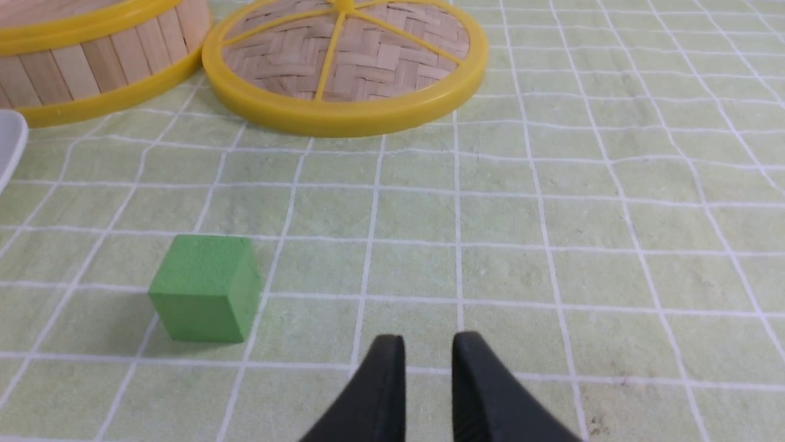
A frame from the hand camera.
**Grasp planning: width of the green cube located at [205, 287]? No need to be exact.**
Close to 51 millimeters.

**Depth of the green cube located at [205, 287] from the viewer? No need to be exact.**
Roughly 233 millimeters from the viewpoint.

